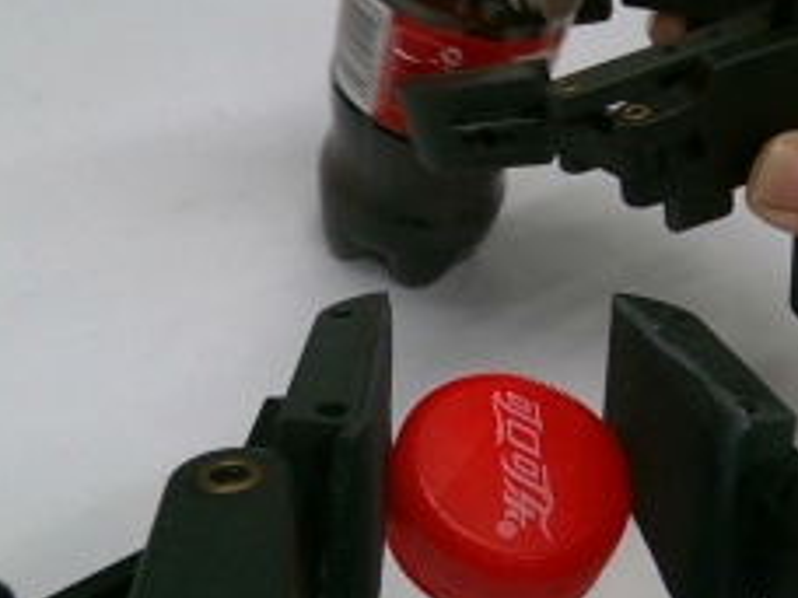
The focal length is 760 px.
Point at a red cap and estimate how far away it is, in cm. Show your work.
Position in the image: (505, 477)
Edge pixels: (390, 498), (628, 498)
Span in the image = 628 - 390 = 238 px
True span ≈ 2.9 cm
Depth = focal length · true span / span in the image = 760 · 2.9 / 238 = 9.3 cm
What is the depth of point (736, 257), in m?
0.312
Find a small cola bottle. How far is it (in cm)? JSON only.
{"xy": [460, 1], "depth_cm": 18.1}
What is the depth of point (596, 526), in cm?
8.9
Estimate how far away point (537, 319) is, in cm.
26.6
